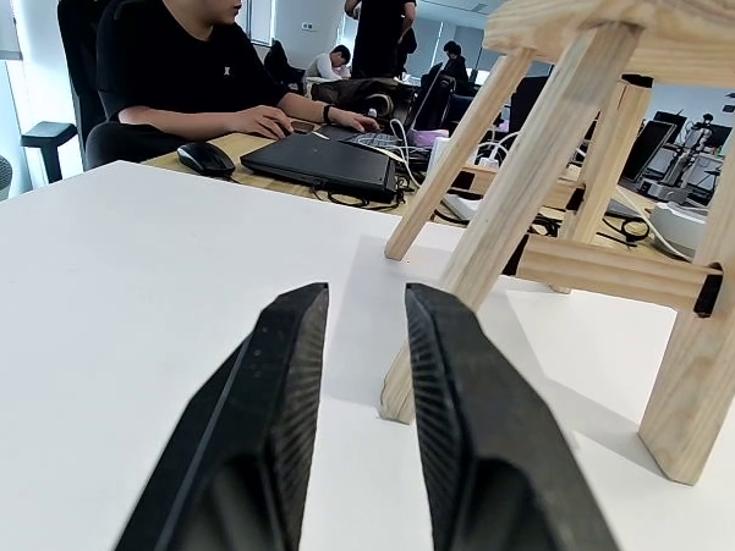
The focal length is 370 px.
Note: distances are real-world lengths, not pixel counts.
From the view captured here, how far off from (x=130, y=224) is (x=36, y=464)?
0.838 feet

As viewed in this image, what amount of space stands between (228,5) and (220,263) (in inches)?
36.46

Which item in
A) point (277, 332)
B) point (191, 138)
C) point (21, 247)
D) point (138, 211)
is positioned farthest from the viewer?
point (191, 138)

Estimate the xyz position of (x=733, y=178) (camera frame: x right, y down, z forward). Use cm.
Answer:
(18.5, -4.9, 18.7)

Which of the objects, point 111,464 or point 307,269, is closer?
point 111,464

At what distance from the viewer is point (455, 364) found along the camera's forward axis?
0.06m

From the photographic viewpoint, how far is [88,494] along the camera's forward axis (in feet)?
0.48

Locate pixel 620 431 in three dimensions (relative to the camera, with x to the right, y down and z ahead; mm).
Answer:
(160, 99, 233)

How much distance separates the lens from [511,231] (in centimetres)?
16.8

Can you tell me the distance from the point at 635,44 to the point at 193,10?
1.10 meters

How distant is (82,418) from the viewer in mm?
177

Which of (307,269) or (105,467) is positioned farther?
(307,269)

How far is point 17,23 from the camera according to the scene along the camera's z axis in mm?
1166

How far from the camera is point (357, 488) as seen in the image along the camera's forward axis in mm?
170

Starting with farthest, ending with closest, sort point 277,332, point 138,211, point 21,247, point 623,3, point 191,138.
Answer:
point 191,138
point 138,211
point 21,247
point 623,3
point 277,332

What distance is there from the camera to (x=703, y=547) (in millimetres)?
174

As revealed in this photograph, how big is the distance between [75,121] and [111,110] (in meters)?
0.52

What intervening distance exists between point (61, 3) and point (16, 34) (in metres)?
0.25

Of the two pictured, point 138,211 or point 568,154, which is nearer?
point 568,154

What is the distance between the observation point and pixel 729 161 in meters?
0.19

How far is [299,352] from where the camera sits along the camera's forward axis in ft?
0.22

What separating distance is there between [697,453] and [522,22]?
269mm

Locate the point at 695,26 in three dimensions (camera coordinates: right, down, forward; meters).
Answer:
(0.122, -0.093, 0.137)
